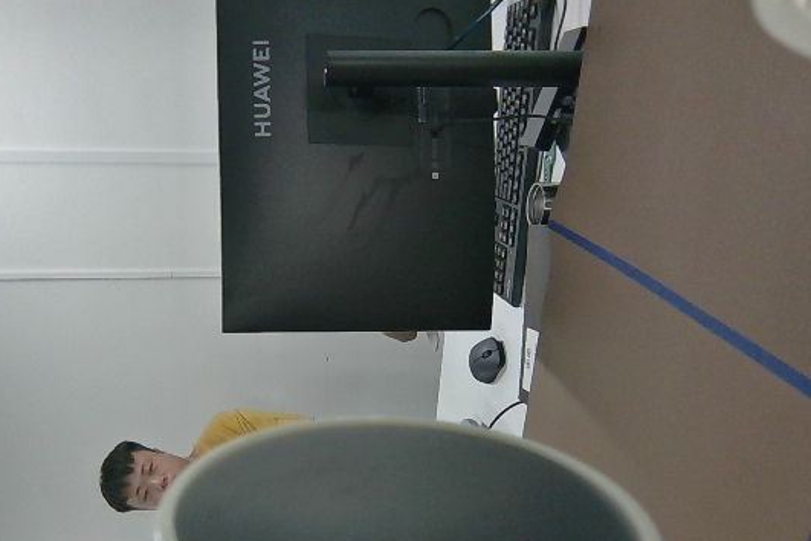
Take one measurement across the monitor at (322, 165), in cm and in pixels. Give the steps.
Physical size ≈ 31.2 cm
Edges: (220, 165), (492, 165)
Size in pixels = 492 - 220 = 272 px
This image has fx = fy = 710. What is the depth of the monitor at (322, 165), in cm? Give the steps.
Depth = focal length · physical size / size in pixels = 710 · 31.2 / 272 = 81.4 cm
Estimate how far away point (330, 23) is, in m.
0.786
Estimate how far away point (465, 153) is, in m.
0.814
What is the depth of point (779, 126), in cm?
41.7
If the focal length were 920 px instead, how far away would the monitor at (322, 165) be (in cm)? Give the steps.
Depth = focal length · physical size / size in pixels = 920 · 31.2 / 272 = 105.5 cm
